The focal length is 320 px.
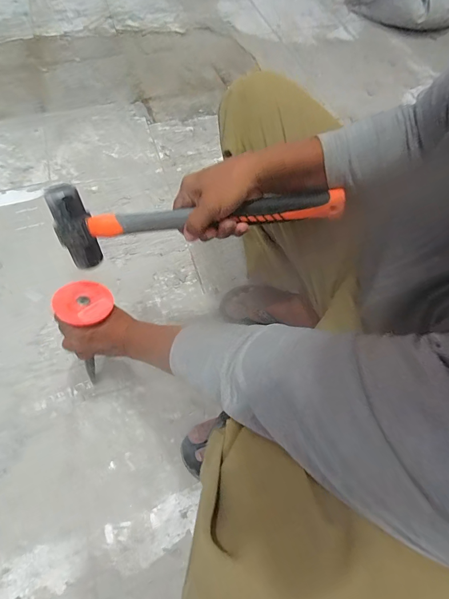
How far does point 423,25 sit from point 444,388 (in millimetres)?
1824

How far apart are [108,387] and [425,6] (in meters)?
1.705

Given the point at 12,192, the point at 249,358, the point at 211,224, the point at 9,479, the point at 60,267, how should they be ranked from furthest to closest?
the point at 12,192 → the point at 60,267 → the point at 9,479 → the point at 211,224 → the point at 249,358

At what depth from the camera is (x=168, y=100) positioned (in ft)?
3.459

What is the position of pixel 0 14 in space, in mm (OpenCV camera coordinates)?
(-875, -1117, 1244)

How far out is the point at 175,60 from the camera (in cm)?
117.3

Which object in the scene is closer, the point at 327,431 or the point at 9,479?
the point at 327,431

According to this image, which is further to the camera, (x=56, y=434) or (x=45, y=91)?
(x=45, y=91)

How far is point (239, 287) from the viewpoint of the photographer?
696 mm

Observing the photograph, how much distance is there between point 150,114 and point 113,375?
83.2cm

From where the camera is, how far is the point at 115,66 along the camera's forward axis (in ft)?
3.706

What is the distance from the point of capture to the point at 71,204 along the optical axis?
386mm

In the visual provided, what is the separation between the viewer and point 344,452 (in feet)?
0.526

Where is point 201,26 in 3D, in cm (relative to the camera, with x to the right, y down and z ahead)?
(-9.2, -111.2, 129.6)

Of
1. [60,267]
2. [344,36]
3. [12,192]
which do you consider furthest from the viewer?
[344,36]

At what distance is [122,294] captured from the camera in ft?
2.321

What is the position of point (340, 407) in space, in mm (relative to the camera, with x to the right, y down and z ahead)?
(61, 57, 167)

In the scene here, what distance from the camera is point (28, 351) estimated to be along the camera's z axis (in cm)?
63.6

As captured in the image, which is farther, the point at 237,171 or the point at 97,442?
the point at 97,442

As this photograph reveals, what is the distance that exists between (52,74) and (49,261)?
2.618 ft

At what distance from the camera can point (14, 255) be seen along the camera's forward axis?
74.7cm

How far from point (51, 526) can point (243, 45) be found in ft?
5.177

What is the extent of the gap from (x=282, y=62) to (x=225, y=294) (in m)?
1.041
